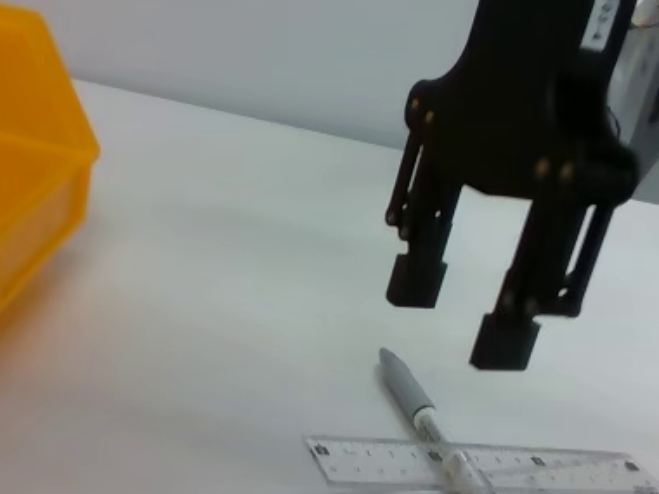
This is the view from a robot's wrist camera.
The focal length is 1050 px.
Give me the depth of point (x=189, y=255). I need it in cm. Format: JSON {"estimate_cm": 56.0}
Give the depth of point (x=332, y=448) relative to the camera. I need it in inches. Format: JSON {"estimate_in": 16.6}
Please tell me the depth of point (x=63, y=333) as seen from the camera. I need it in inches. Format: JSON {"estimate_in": 18.3}
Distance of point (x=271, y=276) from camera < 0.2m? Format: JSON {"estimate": false}
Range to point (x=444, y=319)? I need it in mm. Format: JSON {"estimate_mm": 548}
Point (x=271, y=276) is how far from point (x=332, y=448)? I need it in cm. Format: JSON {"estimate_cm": 15.2}
